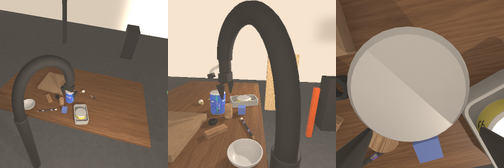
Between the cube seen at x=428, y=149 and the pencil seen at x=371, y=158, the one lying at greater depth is the pencil.
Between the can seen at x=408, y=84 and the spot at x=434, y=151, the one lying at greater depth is the spot at x=434, y=151.
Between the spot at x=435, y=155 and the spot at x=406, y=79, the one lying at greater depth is the spot at x=435, y=155.
